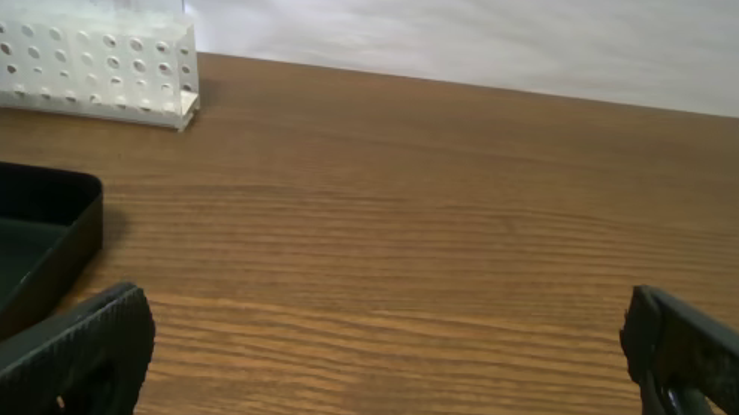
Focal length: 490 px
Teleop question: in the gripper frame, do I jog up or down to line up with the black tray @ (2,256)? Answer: It's down in the gripper's frame.
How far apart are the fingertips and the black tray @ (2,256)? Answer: That's about 31.6 centimetres.
